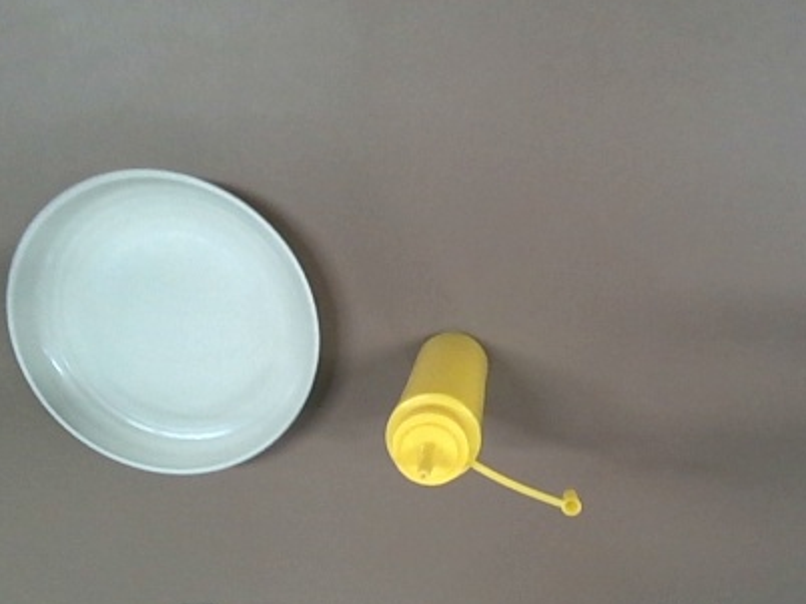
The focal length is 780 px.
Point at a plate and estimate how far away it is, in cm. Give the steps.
Position in the image: (165, 322)
Edges: (9, 322), (317, 322)
Size in pixels = 317 - 9 = 308 px
Actual size ≈ 19.6 cm
Depth = focal length · actual size / size in pixels = 780 · 19.6 / 308 = 49.6 cm
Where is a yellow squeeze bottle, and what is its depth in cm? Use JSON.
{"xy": [438, 422], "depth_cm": 36.9}
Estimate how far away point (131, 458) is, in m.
0.513
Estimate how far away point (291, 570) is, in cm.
56.3
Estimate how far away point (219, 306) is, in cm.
50.5
